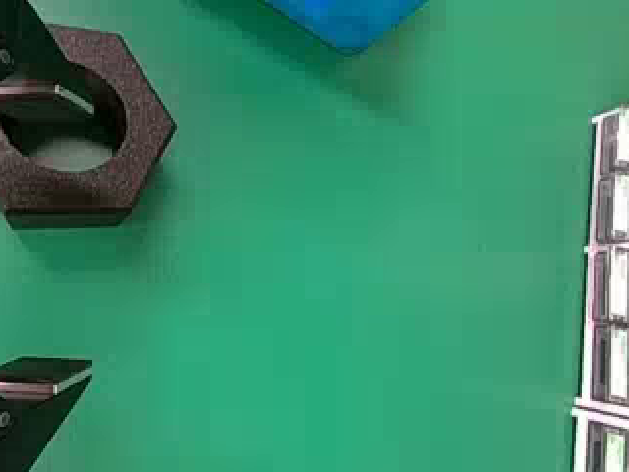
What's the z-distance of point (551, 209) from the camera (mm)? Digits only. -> 456
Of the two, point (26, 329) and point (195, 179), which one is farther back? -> point (195, 179)
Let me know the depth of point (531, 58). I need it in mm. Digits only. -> 467
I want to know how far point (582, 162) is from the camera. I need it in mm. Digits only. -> 499
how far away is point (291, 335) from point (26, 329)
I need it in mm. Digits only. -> 152
